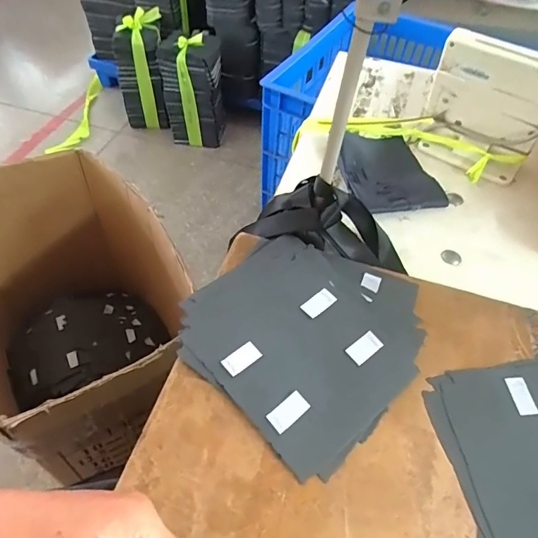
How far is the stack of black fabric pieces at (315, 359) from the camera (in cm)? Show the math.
Edges: (213, 280), (367, 436)
True size ≈ 22.9 cm
Apparent size = √((367 − 213)² + (436 − 280)²) = 219 px
Focal length ≈ 430 px
Depth = focal length × true size ÷ apparent size = 430 × 22.9 ÷ 219 = 45.0 cm
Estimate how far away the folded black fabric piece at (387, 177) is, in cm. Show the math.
Edges: (344, 134), (448, 205)
True size ≈ 18.4 cm
Apparent size = √((448 − 344)² + (205 − 134)²) = 126 px
Depth = focal length × true size ÷ apparent size = 430 × 18.4 ÷ 126 = 62.8 cm
